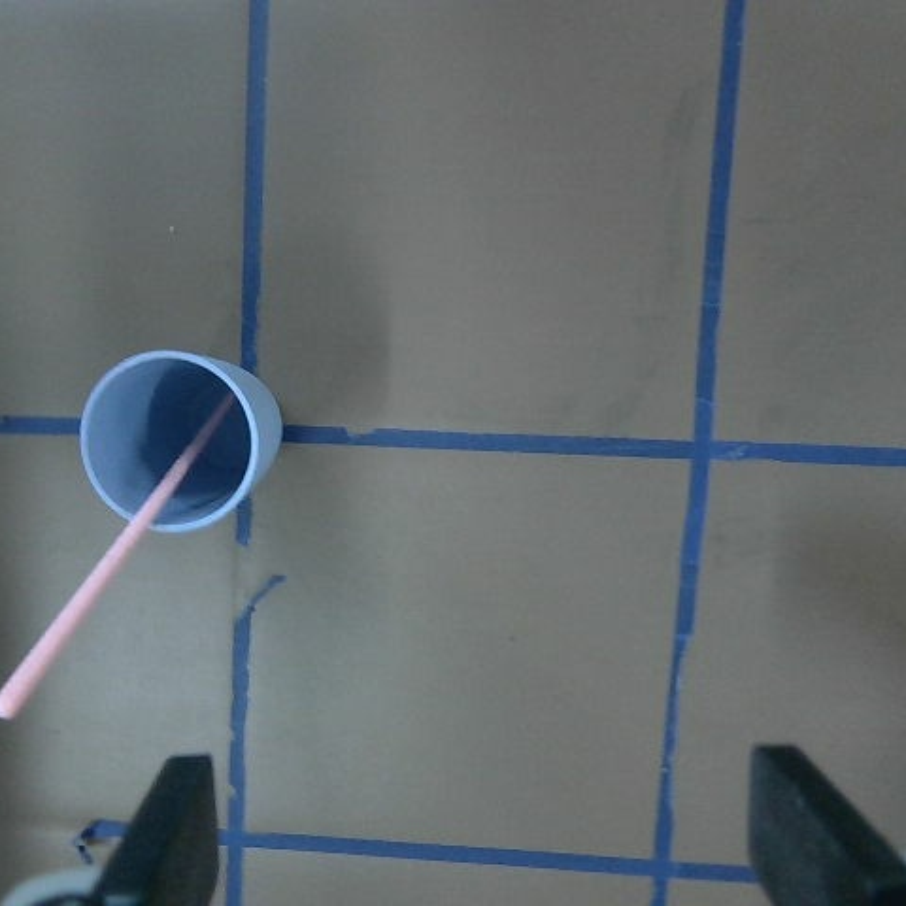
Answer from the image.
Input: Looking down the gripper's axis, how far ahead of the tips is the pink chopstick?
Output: Approx. 136 millimetres.
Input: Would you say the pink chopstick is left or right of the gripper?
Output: Left.
